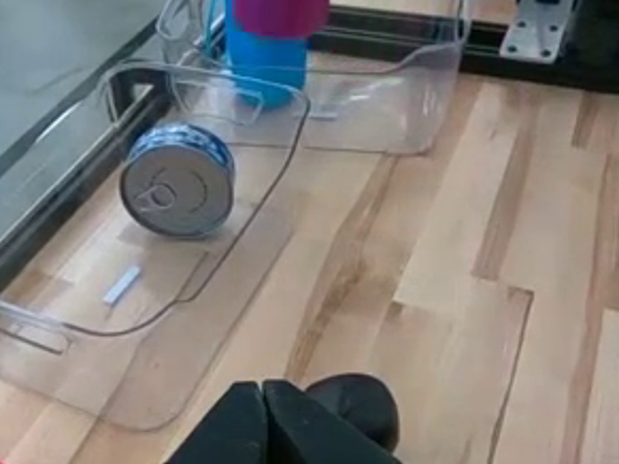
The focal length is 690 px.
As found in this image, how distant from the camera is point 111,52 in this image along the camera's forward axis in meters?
2.595

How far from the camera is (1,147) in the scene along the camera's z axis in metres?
2.129

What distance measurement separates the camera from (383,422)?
369 millimetres

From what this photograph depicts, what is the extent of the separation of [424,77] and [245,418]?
1.735 ft

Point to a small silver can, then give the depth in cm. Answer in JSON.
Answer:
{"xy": [179, 184], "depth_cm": 50.5}

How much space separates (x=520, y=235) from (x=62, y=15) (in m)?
2.740

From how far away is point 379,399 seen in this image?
14.79 inches

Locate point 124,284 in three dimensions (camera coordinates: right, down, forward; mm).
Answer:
(-139, 39, 504)

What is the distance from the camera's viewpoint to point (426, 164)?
617 mm

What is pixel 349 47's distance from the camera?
0.761 m

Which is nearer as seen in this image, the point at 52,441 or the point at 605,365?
the point at 52,441

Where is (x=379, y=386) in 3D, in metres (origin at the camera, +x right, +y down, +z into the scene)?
(0.037, 0.085, 0.383)

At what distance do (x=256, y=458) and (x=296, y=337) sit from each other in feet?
1.299

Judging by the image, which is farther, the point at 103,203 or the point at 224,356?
the point at 103,203

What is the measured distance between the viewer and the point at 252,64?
638mm

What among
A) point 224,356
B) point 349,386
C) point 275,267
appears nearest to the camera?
point 349,386

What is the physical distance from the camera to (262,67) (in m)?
0.639

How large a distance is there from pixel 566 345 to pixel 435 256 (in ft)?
0.362
